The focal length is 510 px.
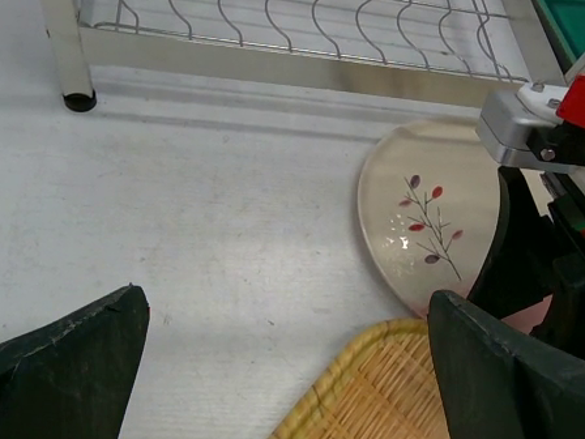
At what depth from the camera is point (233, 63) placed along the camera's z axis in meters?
0.360

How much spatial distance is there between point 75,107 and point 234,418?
0.833ft

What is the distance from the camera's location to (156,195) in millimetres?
367

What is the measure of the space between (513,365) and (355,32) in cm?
46.1

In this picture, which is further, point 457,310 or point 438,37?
point 438,37

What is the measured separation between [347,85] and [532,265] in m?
0.184

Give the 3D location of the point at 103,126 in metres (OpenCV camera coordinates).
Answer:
(-0.141, -0.069, 0.388)

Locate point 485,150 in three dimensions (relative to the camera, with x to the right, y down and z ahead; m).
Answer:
(0.170, -0.060, 0.451)

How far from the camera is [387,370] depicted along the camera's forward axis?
12.54 inches

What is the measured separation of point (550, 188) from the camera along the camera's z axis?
0.910 feet

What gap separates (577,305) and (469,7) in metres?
0.431

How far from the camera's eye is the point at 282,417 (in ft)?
1.005

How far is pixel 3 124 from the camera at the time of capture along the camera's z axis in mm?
372

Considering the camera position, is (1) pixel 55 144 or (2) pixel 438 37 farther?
(2) pixel 438 37

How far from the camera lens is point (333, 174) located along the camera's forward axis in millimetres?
409

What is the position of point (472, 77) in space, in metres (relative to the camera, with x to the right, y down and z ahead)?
(0.134, -0.105, 0.382)

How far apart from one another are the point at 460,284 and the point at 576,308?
13.8 cm

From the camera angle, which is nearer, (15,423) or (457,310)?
(15,423)

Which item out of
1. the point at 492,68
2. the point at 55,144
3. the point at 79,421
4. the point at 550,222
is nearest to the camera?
the point at 79,421

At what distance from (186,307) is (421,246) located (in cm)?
17.7

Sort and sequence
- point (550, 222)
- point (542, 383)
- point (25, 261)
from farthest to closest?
1. point (25, 261)
2. point (550, 222)
3. point (542, 383)

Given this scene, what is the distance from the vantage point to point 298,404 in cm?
29.2

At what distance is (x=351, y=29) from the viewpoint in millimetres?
501
